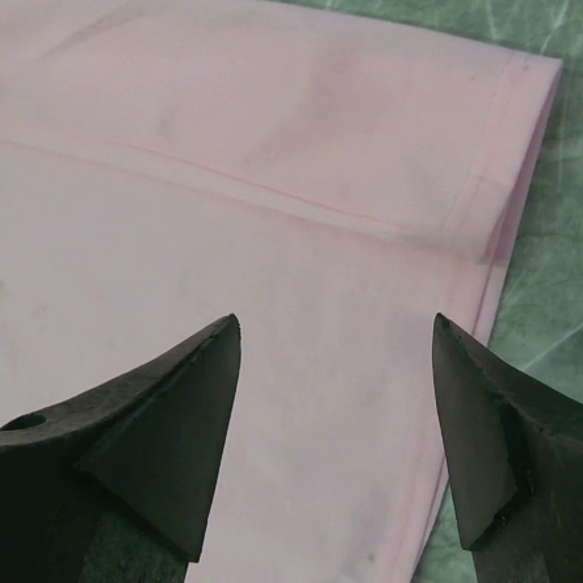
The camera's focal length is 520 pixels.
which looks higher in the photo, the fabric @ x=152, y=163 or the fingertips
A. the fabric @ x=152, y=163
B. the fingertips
A
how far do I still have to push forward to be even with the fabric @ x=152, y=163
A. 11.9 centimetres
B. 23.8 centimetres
A
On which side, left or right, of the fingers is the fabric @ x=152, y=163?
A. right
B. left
B
